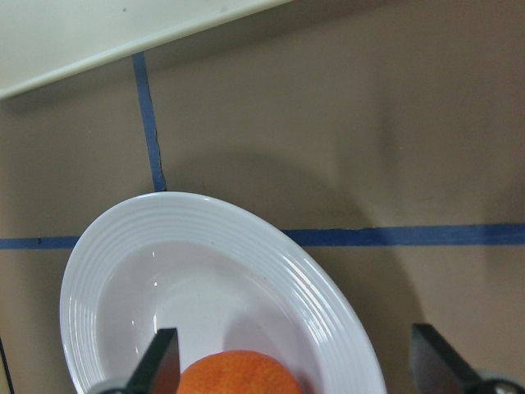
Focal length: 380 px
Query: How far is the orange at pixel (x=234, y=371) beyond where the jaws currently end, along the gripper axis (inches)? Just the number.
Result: 1.5
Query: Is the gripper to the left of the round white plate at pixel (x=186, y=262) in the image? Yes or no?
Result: No.
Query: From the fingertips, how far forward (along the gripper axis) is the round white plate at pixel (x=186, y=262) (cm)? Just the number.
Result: 7.1
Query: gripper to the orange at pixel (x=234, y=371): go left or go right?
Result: left
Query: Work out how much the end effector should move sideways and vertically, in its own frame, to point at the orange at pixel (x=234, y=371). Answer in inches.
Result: 1.1 to the left; 1.5 down
